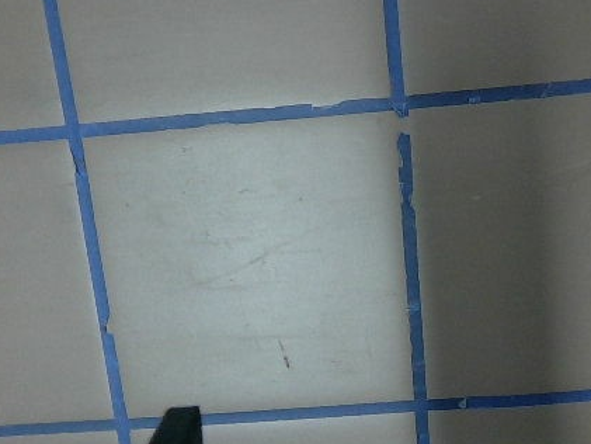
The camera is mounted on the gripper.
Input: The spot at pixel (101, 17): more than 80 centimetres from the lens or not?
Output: Nope.
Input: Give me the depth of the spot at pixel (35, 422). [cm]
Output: 56
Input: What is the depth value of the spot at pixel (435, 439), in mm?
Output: 527
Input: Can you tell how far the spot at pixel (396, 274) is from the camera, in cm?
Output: 49
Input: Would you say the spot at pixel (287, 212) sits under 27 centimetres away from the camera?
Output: Nope.
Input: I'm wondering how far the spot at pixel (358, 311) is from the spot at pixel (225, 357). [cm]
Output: 11
